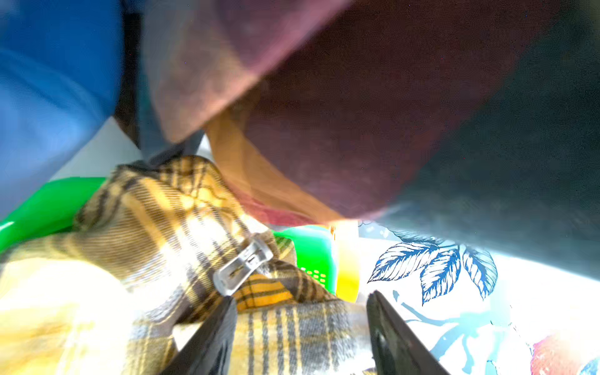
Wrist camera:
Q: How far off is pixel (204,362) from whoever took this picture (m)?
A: 0.064 meters
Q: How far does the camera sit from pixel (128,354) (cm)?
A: 12.0 centimeters
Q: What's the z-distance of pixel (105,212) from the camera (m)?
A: 0.103 meters
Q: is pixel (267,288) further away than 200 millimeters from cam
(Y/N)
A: N
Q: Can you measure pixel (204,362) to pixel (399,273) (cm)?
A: 72.4 centimeters
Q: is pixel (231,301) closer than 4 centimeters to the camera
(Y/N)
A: N
